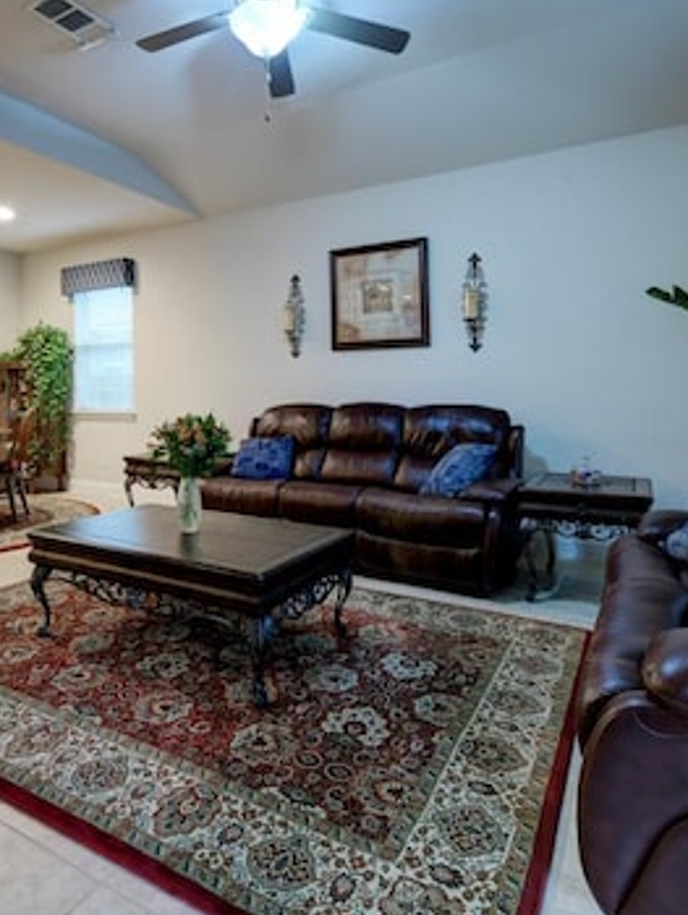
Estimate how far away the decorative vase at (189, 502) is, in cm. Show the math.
Edge pixels: (189, 477), (190, 535)
True span ≈ 27.9 cm
Span in the image = √((190 - 189)² + (535 - 477)²) = 58 px
Focal length ≈ 620 px
Depth = focal length × true span / span in the image = 620 × 27.9 / 58 = 298.2 cm
